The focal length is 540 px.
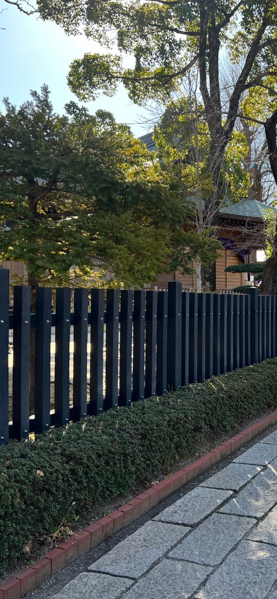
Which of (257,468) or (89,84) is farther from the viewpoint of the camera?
(89,84)

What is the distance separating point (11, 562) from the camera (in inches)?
119

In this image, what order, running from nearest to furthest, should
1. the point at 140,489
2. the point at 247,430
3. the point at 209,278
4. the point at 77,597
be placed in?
1. the point at 77,597
2. the point at 140,489
3. the point at 247,430
4. the point at 209,278

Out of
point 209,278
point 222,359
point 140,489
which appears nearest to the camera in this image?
point 140,489

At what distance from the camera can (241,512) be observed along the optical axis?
4.01 meters

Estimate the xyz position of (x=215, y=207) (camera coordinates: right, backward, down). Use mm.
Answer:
(1836, -12899, -2190)

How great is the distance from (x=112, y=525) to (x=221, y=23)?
1343 cm

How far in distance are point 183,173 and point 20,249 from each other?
2.97 meters

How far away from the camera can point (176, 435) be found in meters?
4.96

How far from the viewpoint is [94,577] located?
3.09m

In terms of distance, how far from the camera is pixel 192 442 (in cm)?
524

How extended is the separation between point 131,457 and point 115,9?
13346mm

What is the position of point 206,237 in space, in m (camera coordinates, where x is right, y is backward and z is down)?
(1.32, -10.59, -1.22)

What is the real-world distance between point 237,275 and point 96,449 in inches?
877

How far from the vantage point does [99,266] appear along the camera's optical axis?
653cm

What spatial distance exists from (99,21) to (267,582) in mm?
14545

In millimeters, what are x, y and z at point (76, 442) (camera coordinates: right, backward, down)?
(-441, -3868, 1015)

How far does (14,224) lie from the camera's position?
6.70 meters

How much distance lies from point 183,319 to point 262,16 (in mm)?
10328

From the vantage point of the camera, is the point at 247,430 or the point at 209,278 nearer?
the point at 247,430

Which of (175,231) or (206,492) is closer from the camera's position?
(206,492)

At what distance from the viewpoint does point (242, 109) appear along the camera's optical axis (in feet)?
61.7

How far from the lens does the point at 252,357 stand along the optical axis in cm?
869
